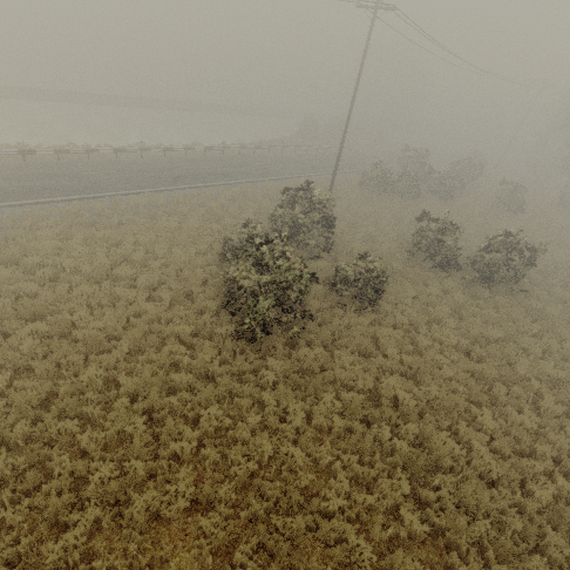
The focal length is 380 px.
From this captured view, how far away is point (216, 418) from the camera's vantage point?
372 inches

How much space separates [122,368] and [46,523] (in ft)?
13.2

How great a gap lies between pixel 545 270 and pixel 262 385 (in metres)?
19.3

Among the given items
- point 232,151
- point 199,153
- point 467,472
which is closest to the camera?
point 467,472

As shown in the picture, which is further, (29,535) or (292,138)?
(292,138)

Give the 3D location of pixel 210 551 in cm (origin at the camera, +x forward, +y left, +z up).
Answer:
(699, 139, -496)

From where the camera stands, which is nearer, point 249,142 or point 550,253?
point 550,253

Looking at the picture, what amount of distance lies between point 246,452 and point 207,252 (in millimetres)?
10871

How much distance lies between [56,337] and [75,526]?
5.42m

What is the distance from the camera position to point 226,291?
13.4 meters

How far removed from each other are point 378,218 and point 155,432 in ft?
65.6

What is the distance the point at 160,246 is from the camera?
1646cm

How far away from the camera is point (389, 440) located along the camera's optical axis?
32.5 feet

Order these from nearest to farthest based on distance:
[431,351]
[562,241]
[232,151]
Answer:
[431,351]
[562,241]
[232,151]

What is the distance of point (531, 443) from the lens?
10.2 meters

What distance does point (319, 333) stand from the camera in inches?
512

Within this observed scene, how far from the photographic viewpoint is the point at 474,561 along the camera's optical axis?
7.53 meters

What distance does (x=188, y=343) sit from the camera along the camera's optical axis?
465 inches

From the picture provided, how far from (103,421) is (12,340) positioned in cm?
377

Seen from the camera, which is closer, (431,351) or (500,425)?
(500,425)

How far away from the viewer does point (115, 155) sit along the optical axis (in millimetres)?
29447

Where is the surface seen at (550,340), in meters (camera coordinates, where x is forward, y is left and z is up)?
(14.46, -10.21, -2.13)
